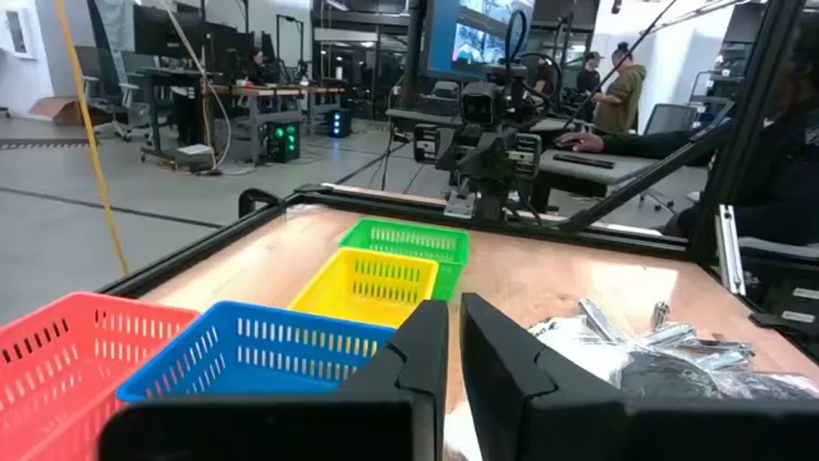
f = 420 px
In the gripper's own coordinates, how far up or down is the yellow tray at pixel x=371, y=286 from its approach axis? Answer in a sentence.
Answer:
The gripper's vertical error to the yellow tray at pixel x=371, y=286, expressed in its own frame, is 16.0 centimetres down.
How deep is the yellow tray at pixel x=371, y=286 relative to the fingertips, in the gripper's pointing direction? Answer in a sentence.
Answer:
For the fingertips to be even with the yellow tray at pixel x=371, y=286, the arm must advance 32.6 centimetres.
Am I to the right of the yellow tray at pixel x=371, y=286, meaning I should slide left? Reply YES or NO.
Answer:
YES
